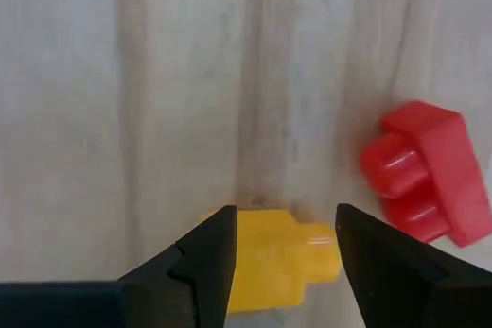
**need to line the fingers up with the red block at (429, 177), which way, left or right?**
Confirmed: right.

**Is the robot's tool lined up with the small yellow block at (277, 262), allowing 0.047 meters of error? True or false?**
true

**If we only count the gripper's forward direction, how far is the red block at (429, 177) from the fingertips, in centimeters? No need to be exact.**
That'd be 2 centimeters.

